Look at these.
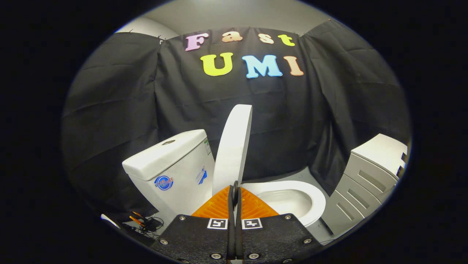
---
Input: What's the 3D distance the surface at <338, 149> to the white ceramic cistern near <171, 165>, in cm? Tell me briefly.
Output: Best guess: 130.7 centimeters.
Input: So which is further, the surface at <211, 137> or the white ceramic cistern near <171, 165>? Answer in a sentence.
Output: The surface at <211, 137> is the farther one.
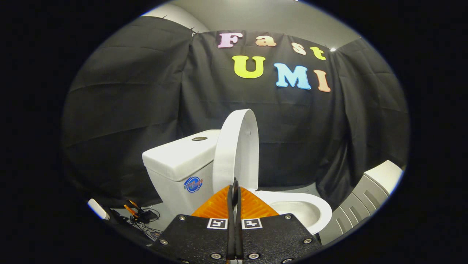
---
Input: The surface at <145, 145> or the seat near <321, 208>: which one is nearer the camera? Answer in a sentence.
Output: The seat near <321, 208> sits closer.
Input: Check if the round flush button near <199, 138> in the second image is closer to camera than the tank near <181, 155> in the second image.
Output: Nope.
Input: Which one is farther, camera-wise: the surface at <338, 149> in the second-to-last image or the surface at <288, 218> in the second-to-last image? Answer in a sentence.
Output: The farther one is the surface at <338, 149> in the second-to-last image.
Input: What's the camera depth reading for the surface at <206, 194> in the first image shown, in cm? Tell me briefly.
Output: Close to 36.9 centimeters.
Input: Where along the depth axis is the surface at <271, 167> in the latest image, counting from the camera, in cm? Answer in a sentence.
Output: It's 105.2 centimeters away.
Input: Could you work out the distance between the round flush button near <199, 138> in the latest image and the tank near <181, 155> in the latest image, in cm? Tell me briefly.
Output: About 13.7 centimeters.
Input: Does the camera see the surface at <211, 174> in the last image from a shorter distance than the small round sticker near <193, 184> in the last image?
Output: Nope.
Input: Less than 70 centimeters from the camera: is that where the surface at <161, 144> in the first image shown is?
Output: Yep.
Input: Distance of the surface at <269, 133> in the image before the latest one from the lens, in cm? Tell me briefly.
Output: 105.6 centimeters.
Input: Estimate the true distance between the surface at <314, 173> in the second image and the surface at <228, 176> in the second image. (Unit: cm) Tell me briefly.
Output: Straight line: 133.0 centimeters.
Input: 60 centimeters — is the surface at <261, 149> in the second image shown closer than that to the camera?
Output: Nope.
